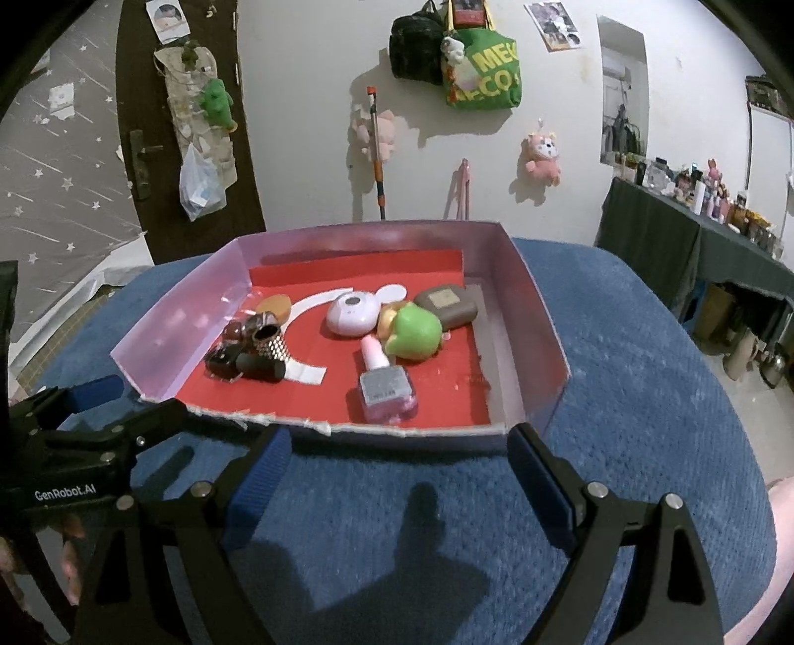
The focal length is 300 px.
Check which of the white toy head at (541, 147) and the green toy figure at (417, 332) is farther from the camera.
white toy head
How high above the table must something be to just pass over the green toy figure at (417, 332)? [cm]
3.9
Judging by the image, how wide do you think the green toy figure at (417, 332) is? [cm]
3.8
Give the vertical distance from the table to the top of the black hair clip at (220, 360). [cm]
2.2
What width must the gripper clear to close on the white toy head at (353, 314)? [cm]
4.5
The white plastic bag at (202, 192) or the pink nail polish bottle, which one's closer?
pink nail polish bottle
